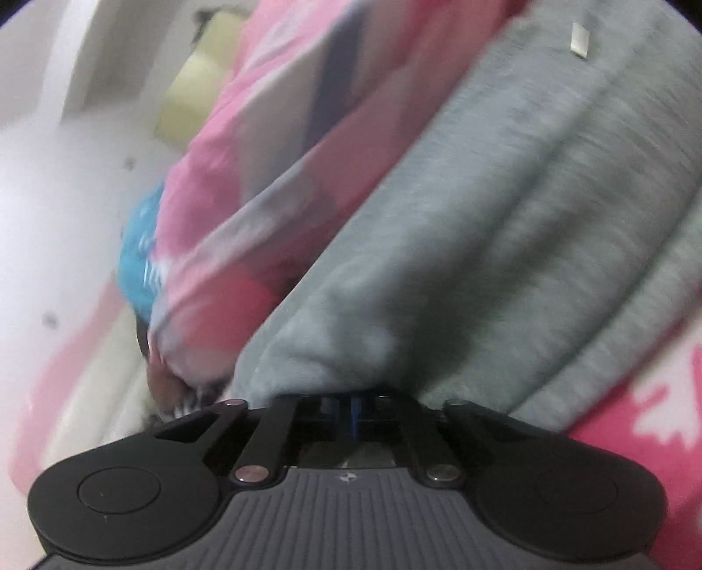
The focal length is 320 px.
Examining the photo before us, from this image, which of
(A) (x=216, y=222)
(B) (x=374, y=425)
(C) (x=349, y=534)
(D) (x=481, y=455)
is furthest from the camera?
(A) (x=216, y=222)

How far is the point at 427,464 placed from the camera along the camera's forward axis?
2.51 inches

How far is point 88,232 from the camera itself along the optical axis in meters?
1.263

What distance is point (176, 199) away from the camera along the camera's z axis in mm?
386

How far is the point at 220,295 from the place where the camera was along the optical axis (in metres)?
0.445

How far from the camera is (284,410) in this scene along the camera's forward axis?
85mm

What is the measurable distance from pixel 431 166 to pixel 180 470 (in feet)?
0.727

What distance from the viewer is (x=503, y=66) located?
161mm

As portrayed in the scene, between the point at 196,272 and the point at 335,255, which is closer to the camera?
the point at 335,255

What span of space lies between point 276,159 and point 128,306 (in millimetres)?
1240

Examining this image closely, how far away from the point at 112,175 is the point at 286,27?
1.864 meters

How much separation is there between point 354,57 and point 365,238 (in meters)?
0.195

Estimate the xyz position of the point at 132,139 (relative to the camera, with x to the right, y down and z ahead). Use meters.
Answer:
(-1.558, -1.172, 1.780)

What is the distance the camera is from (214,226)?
1.294 feet

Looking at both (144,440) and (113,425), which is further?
(113,425)

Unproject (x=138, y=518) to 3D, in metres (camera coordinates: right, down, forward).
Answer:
(-0.038, 0.040, 0.040)

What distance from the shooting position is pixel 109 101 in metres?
1.799

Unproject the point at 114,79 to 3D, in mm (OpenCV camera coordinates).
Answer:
(-2097, -1997, 1853)

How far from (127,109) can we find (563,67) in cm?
300.0

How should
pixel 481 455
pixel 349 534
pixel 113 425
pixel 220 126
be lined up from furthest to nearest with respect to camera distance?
1. pixel 113 425
2. pixel 220 126
3. pixel 481 455
4. pixel 349 534

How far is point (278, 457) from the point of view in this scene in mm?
65

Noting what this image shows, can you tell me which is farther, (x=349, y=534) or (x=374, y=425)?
(x=374, y=425)

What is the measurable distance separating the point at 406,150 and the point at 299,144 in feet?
0.387
